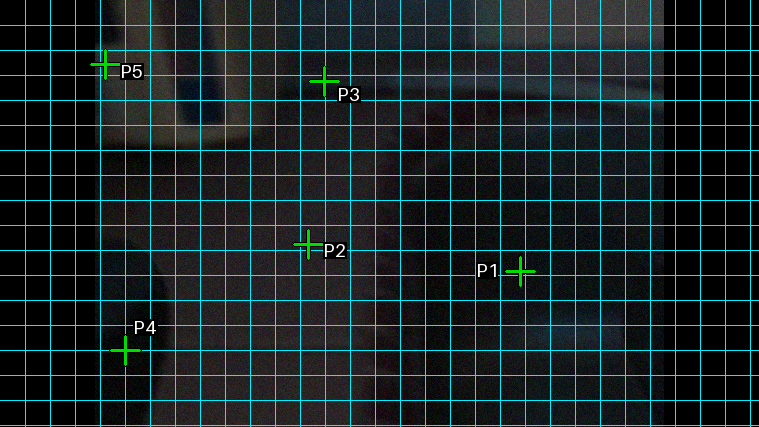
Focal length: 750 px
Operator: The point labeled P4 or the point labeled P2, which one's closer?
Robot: Should be the point labeled P4.
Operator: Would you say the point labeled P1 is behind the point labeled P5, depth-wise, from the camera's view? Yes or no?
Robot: Yes
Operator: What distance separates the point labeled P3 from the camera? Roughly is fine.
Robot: The point labeled P3 sits about 0.39 m away.
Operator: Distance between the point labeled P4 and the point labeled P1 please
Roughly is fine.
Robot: It comes to 0.33 m.
